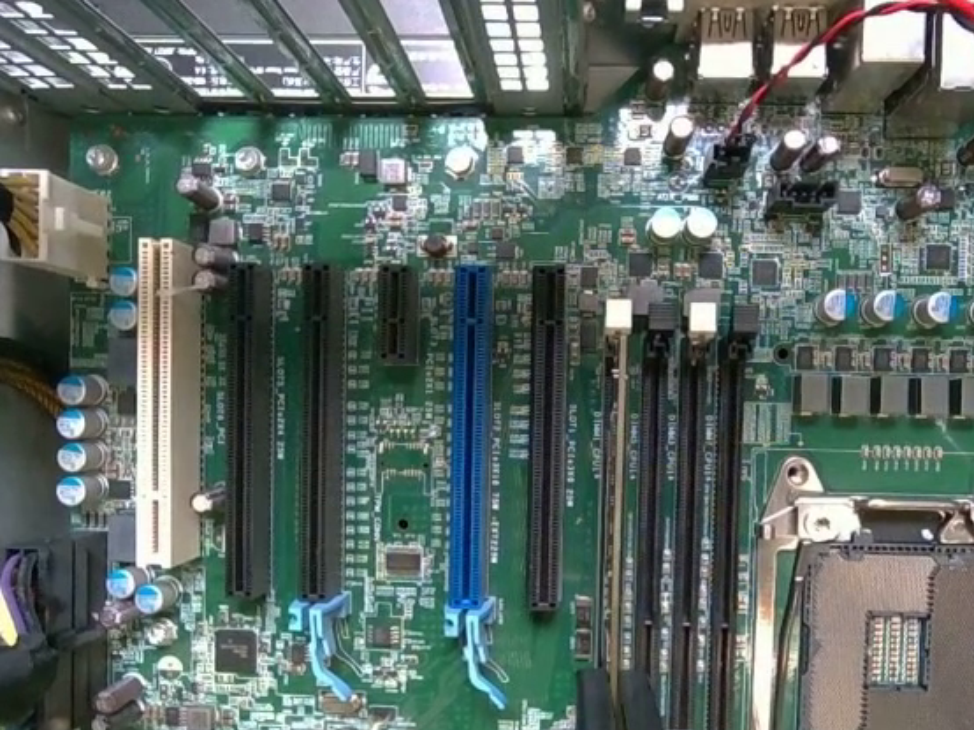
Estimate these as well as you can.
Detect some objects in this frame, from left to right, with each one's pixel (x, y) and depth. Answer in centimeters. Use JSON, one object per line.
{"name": "silver capacitor", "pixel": [129, 688], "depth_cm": 19.3}
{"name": "white expansion slot", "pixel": [169, 326], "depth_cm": 17.8}
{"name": "silver capacitor", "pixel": [203, 196], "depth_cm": 18.5}
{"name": "black expansion slot", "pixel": [250, 298], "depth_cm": 18.4}
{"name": "black expansion slot", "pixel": [324, 292], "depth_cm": 18.3}
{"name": "black expansion slot", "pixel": [398, 317], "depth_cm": 18.4}
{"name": "blue expansion slot", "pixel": [468, 611], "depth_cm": 18.2}
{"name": "black expansion slot", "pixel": [549, 417], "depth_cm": 18.7}
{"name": "black memory slot", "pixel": [649, 542], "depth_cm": 18.9}
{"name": "silver capacitor", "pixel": [681, 131], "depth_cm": 17.6}
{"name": "black memory slot", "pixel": [690, 521], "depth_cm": 18.8}
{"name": "silver capacitor", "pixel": [792, 143], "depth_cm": 17.4}
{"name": "silver capacitor", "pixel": [823, 150], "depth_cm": 17.4}
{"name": "silver capacitor", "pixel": [830, 308], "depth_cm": 18.0}
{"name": "silver capacitor", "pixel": [879, 308], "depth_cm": 17.9}
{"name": "silver capacitor", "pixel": [934, 310], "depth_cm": 17.8}

